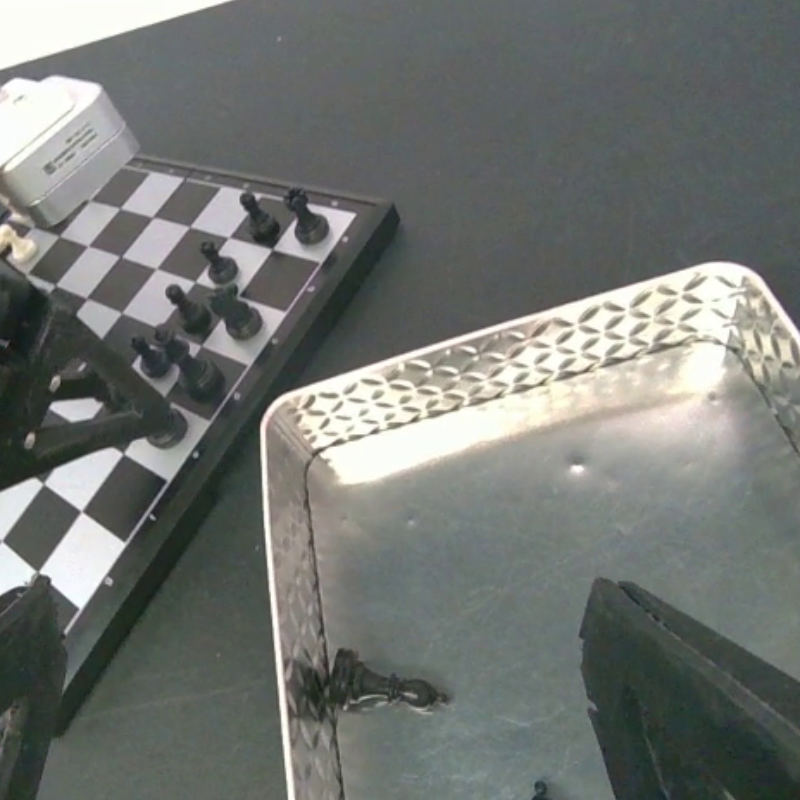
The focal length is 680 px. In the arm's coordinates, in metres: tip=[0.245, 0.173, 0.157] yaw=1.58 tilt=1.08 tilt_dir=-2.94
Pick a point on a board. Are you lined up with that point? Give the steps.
Board: at (99, 525)
Spot straight below the gripper: (482, 743)
Offset right in the picture ≈ -0.150 m
Offset up in the picture ≈ 0.089 m
Picture right, in the arm's axes = (cos(yaw), sin(yaw)) = (cos(1.58), sin(1.58)) = (-0.009, 1.000)
Picture up, in the arm's axes = (-sin(yaw), cos(yaw)) = (-1.000, -0.009)
Move = offset right * picture right + offset up * picture up = -0.150 * (-0.009, 1.000) + 0.089 * (-1.000, -0.009) = (-0.088, -0.151) m
Target = tip + move = (0.245, 0.173) + (-0.088, -0.151) = (0.157, 0.022) m
Length of the move = sqrt((-0.088)^2 + (-0.151)^2) = 0.175 m
Lined up (within 0.02 m)? 0.175 >= 0.02, so no
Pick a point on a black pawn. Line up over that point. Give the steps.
Black pawn: at (311, 230)
Spot straight below the gripper: (482, 743)
Offset right in the picture ≈ -0.047 m
Offset up in the picture ≈ 0.224 m
Picture right, in the arm's axes = (cos(yaw), sin(yaw)) = (cos(1.58), sin(1.58)) = (-0.009, 1.000)
Picture up, in the arm's axes = (-sin(yaw), cos(yaw)) = (-1.000, -0.009)
Move = offset right * picture right + offset up * picture up = -0.047 * (-0.009, 1.000) + 0.224 * (-1.000, -0.009) = (-0.224, -0.049) m
Target = tip + move = (0.245, 0.173) + (-0.224, -0.049) = (0.021, 0.124) m
Length of the move = sqrt((-0.224)^2 + (-0.049)^2) = 0.229 m
Lined up to begin with (within 0.02 m)? 0.229 >= 0.02, so no
